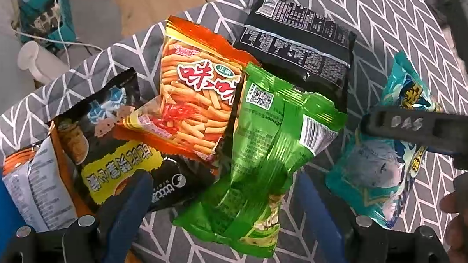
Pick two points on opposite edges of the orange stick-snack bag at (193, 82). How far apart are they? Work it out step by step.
Actual size ≈ 8.7 cm
Edges: (163, 151), (216, 33)
Apparent size = sqrt((216 - 163)^2 + (151 - 33)^2) = 129 px
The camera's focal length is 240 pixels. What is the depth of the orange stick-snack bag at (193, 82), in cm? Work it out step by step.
Distance from the camera = focal length * actual size / apparent size = 240 * 8.7 / 129 = 16.2 cm
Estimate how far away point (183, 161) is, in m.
0.17
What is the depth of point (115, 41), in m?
0.94
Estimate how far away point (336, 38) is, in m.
0.18
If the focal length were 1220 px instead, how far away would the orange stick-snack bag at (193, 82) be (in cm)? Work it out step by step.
Distance from the camera = focal length * actual size / apparent size = 1220 * 8.7 / 129 = 82.3 cm
